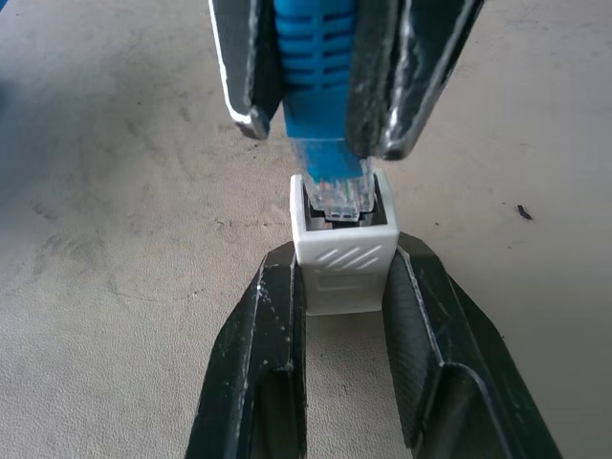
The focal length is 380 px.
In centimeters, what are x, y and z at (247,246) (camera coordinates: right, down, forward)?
(-1.6, 0.4, 10.3)

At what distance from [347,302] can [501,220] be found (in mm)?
50

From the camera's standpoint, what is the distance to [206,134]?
128 millimetres

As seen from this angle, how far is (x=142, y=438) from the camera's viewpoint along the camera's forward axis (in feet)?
0.262

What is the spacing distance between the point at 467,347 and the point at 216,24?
0.200 ft

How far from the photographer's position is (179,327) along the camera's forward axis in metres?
0.093

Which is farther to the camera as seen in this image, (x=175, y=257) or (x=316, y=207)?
(x=175, y=257)

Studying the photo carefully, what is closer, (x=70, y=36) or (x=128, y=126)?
(x=128, y=126)

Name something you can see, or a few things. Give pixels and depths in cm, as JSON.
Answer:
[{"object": "white coupler", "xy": [344, 263], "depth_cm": 8.0}]

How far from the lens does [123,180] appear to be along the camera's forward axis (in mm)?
120

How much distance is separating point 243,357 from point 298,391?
0.036ft

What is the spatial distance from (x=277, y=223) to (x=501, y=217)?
2.43 inches

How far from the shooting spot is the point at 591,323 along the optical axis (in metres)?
0.086

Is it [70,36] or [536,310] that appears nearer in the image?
[536,310]

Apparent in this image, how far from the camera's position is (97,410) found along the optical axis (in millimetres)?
84

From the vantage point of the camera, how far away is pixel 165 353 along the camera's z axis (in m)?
0.090

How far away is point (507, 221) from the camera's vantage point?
0.103 m

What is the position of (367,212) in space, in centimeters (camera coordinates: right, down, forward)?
(1.2, -0.4, 7.5)
